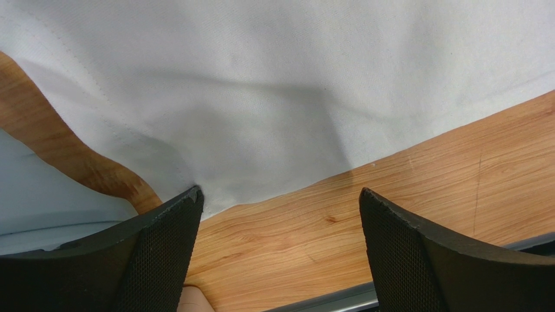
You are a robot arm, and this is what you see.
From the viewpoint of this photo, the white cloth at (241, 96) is 4.8 inches away.
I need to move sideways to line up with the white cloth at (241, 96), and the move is 0.7 inches to the left.
